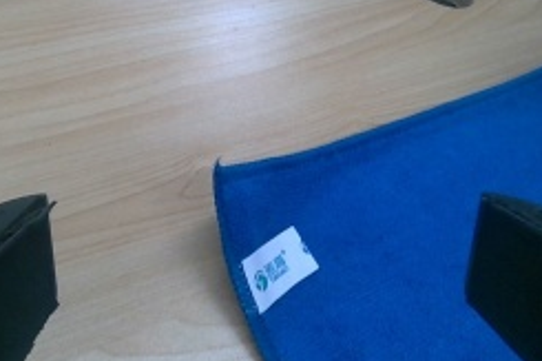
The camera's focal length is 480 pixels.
How wide must the gripper open to fit around the white label, in mm? Answer in a sentence.
=> I'd put it at 20 mm.
